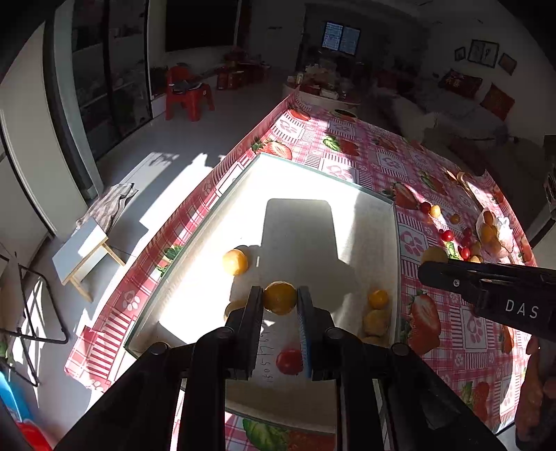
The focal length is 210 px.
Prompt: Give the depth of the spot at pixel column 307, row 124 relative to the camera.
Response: Its depth is about 0.480 metres.

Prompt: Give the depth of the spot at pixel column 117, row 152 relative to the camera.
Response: Its depth is about 1.215 metres.

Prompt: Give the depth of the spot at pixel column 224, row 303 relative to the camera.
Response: Its depth is about 0.181 metres.

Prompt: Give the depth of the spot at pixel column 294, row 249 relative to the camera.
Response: Its depth is about 0.232 metres.

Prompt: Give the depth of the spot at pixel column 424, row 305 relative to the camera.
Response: Its depth is about 0.212 metres.

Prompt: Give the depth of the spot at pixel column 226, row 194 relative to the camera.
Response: Its depth is about 0.227 metres.

